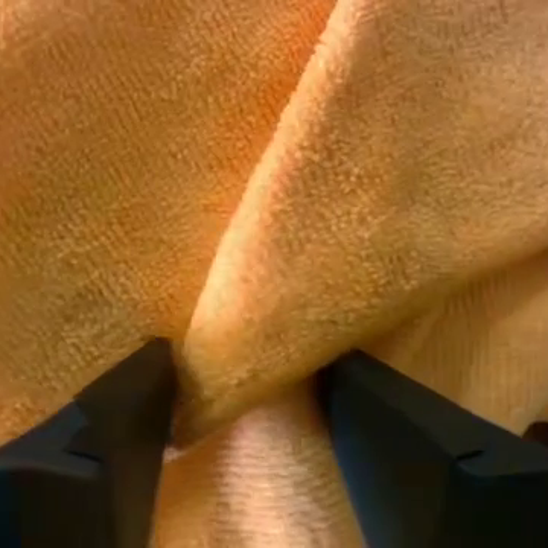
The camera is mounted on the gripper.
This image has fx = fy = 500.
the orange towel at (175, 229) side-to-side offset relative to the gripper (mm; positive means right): -17
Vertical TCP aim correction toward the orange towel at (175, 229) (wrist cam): up
